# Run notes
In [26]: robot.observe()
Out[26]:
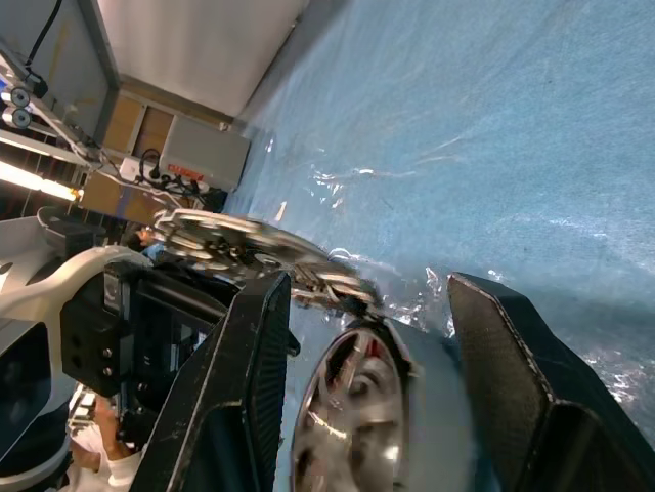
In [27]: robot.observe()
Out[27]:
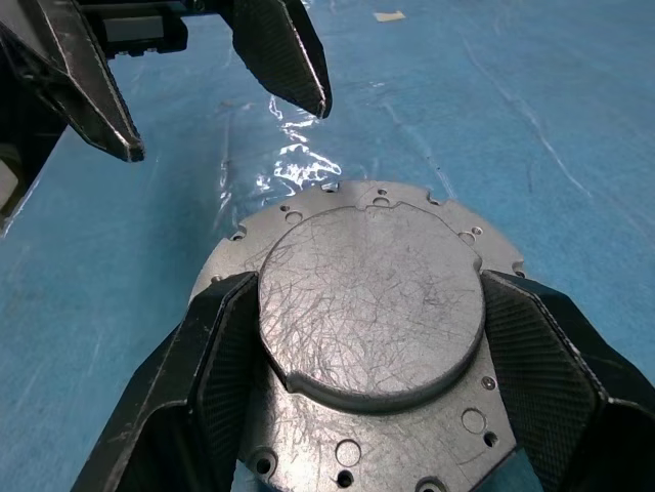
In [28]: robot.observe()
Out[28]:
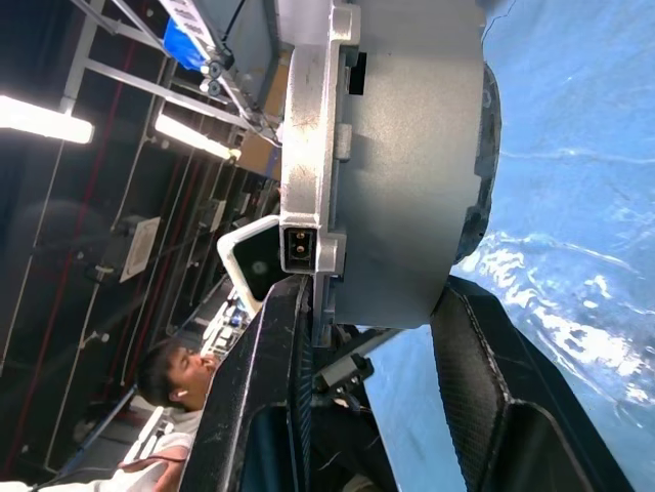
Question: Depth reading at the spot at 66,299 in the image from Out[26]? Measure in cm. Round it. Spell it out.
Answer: Seventeen centimetres

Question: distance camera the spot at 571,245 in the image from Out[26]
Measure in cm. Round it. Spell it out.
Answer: Thirteen centimetres

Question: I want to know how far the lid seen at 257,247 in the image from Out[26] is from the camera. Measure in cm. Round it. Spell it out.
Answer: Fifteen centimetres

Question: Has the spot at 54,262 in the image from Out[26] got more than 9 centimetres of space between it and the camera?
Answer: Yes

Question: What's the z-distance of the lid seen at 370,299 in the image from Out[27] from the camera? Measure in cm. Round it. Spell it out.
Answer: Nine centimetres

